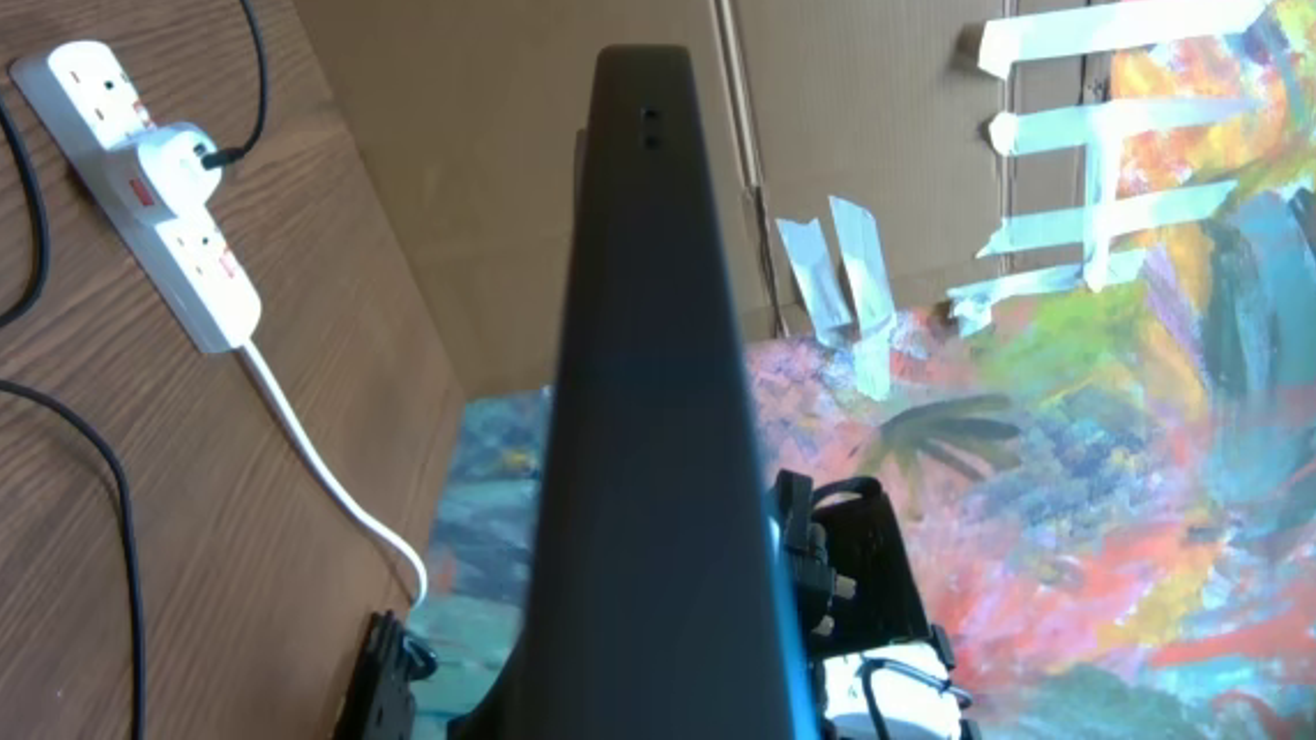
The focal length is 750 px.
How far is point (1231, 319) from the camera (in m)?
1.056
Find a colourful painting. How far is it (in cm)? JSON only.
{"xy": [1123, 450], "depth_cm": 117.7}
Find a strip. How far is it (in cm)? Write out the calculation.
Position in the image: (1114, 26)
Edge pixels: (981, 51), (1264, 10)
Size in pixels = sqrt((1264 - 981)^2 + (51 - 10)^2) = 286 px
True size ≈ 32.5 cm
Depth = focal length * true size / size in pixels = 750 * 32.5 / 286 = 85.2 cm
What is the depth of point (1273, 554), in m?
1.310
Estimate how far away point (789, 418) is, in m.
1.111
